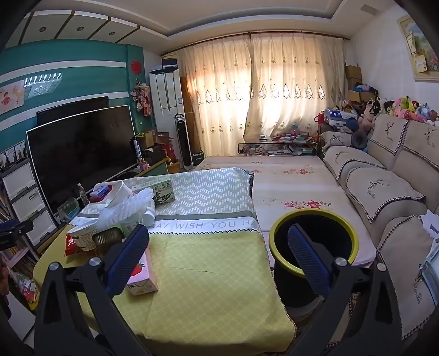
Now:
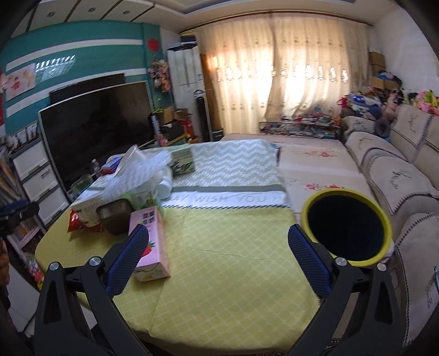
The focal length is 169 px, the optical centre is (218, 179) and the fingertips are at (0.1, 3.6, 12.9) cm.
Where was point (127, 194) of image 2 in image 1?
[118, 224]
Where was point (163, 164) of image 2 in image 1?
[148, 199]
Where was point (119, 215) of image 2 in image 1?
[112, 242]
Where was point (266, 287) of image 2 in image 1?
[236, 296]
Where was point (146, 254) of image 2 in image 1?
[137, 273]
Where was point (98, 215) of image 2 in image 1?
[94, 241]
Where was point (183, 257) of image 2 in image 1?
[168, 275]
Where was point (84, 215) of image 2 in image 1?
[81, 241]
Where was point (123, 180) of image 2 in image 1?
[116, 214]
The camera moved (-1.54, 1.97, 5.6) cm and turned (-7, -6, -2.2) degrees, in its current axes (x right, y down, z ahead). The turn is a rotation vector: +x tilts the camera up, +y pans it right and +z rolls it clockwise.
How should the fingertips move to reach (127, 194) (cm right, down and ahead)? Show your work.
In image 1: (118, 224)
Lens distortion: too large to triangulate
Depth by eye ~ 25.2 cm
Right of the camera ~ -15.1 cm
Down from the camera ~ 2.5 cm
From the fingertips = (right, down, depth) - fingertips = (-15.1, 2.5, 25.2) - (0.1, 3.6, 12.9) = (-15.2, -1.1, 12.3) cm
Between the fingers? no
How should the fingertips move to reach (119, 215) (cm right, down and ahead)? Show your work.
In image 1: (112, 242)
Lens distortion: too large to triangulate
Depth by eye ~ 23.7 cm
Right of the camera ~ -16.1 cm
Down from the camera ~ 6.0 cm
From the fingertips = (right, down, depth) - fingertips = (-16.1, 6.0, 23.7) - (0.1, 3.6, 12.9) = (-16.2, 2.4, 10.8) cm
Between the fingers? no
